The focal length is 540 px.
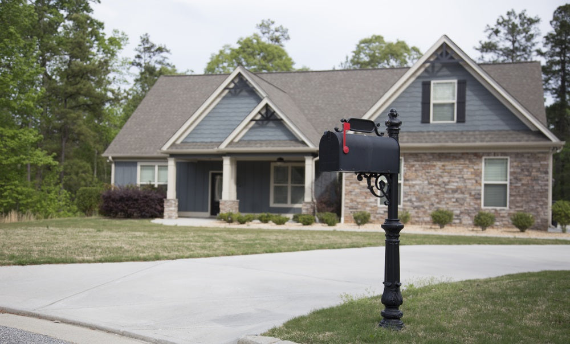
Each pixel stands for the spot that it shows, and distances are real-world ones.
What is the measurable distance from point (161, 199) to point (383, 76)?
12726mm

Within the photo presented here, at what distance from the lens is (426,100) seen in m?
21.0

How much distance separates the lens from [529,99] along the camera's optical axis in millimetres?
22984

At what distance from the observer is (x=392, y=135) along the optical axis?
19.1 feet

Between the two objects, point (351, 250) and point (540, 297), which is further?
point (351, 250)

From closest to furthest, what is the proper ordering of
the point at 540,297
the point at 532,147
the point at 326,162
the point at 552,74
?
the point at 326,162 < the point at 540,297 < the point at 532,147 < the point at 552,74

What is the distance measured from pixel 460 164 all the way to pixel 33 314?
55.4 ft

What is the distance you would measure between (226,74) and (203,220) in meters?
10.8

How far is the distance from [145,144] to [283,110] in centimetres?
804

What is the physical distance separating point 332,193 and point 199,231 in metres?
7.58

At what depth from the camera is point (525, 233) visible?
18.6 metres

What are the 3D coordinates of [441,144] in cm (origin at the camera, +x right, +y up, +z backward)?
(581, 103, -2005)

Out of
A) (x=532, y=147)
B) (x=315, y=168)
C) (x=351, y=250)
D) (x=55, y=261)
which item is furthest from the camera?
(x=315, y=168)

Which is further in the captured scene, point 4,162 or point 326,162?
point 4,162

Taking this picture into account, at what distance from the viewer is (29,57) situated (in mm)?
27203

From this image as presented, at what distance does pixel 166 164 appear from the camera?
1030 inches

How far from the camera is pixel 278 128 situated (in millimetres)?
22547

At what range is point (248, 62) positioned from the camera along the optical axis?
47.3m

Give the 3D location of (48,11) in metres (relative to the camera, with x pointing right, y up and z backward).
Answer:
(-16.29, 11.07, -37.12)

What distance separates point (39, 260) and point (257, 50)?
131 feet

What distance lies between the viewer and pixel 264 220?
21.5 meters

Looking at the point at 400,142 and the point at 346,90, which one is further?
the point at 346,90

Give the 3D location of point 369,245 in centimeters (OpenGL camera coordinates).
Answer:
(219, -191, -1397)
